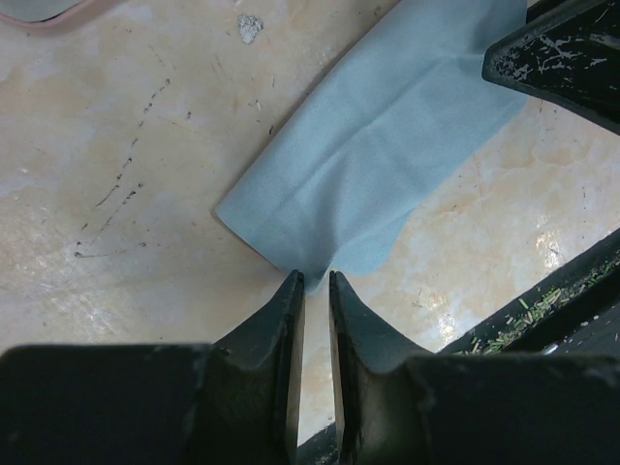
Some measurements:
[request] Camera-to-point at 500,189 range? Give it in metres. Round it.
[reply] 0.17 meters.
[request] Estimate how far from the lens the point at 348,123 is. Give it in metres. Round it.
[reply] 0.14 meters.
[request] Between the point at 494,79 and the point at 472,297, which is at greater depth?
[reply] The point at 472,297.
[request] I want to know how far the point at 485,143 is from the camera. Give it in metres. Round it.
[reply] 0.17 meters.
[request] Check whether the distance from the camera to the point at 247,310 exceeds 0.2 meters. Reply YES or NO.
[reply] NO.
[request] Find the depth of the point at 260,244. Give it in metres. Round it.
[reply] 0.15 meters.
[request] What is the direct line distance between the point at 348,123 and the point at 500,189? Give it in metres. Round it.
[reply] 0.08 meters.
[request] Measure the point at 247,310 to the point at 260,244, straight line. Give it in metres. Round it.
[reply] 0.03 meters.
